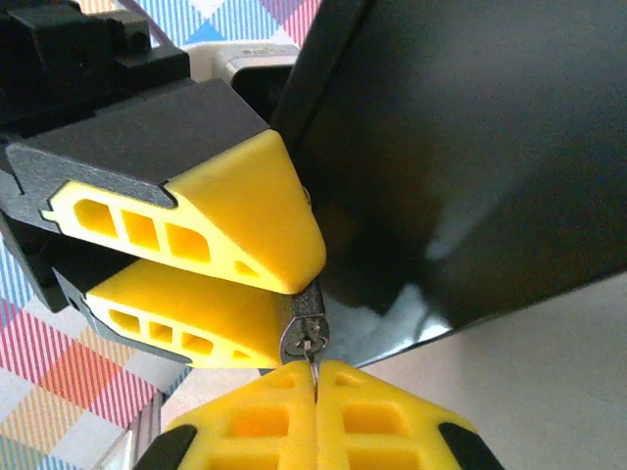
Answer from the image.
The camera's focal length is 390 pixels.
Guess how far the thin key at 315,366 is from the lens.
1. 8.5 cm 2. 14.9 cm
1.
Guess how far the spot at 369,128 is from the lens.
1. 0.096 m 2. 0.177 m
1.
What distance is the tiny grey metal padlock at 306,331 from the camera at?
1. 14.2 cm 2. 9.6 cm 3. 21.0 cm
2.
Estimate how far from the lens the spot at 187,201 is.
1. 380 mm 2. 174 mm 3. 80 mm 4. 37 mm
3.
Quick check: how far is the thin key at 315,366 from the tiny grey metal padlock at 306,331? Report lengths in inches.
0.5 in
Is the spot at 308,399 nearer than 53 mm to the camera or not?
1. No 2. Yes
1.
